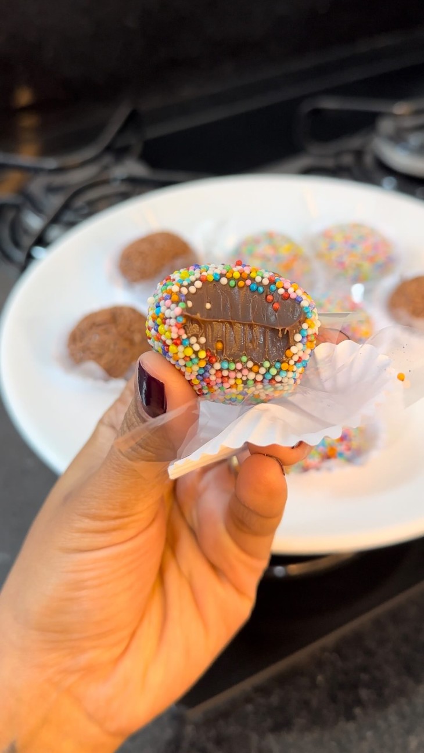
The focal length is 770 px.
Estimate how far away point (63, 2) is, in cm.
35.6
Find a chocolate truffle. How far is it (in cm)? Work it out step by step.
Location: (234, 330)
Edge pixels: (150, 307), (311, 351)
Size in pixels = sqrt((311 - 150)^2 + (351 - 307)^2) = 167 px
Real size: about 3.8 cm
Distance from the camera = focal length * real size / size in pixels = 770 * 3.8 / 167 = 17.5 cm
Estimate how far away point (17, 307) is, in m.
0.282
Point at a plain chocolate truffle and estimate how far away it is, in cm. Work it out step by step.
Location: (109, 339)
Edge pixels: (68, 349), (144, 331)
Size in pixels = sqrt((144 - 68)^2 + (349 - 331)^2) = 78 px
Real size: about 2.7 cm
Distance from the camera = focal length * real size / size in pixels = 770 * 2.7 / 78 = 26.7 cm
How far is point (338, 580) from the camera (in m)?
0.228
